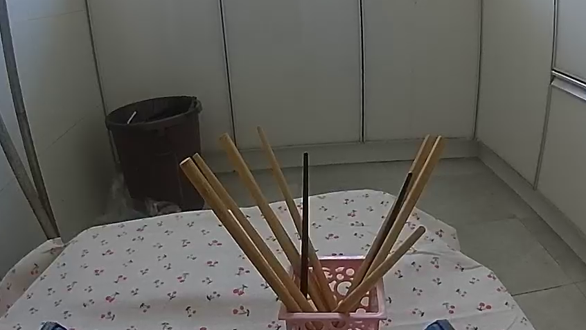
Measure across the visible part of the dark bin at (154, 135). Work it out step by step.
True size ~ 20.3 cm
Edge pixels: (117, 154), (195, 152)
Size in the image = sqrt((195 - 117)**2 + (154 - 152)**2) = 78 px
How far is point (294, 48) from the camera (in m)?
1.18
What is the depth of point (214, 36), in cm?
116.2
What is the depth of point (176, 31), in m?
1.15
